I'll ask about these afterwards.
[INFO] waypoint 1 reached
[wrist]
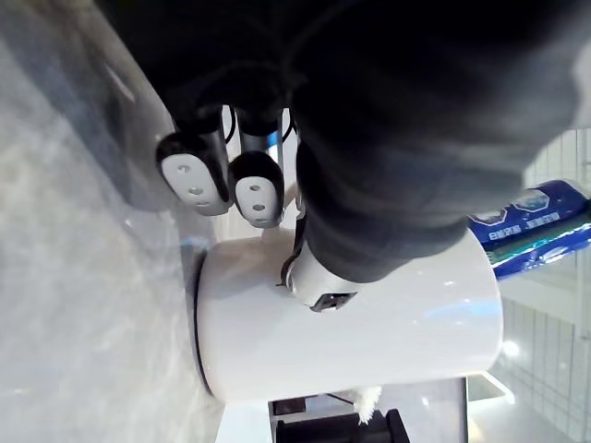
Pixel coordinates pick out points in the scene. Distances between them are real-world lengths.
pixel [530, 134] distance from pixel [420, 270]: 4.3 in
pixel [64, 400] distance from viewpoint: 2.7 in
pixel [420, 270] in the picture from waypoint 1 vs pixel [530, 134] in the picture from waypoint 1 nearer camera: pixel [530, 134] in the picture from waypoint 1
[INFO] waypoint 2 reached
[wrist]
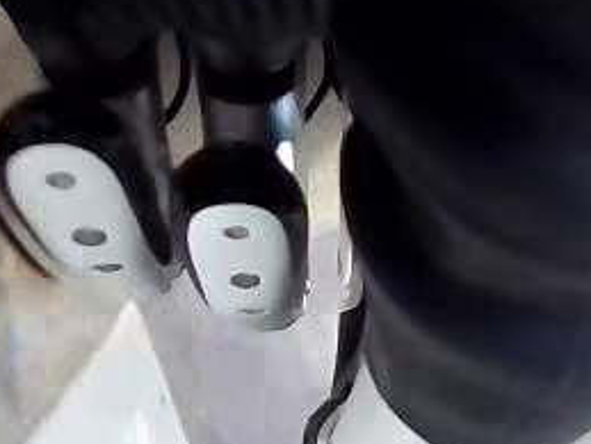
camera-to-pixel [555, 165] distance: 2.4 in
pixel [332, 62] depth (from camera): 3.5 in
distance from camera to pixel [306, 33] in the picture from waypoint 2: 3.4 in
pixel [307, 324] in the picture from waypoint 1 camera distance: 5.8 in
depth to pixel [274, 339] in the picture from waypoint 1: 5.8 in
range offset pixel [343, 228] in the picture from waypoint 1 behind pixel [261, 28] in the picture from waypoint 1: 1.1 in
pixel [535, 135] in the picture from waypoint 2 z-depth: 2.4 in
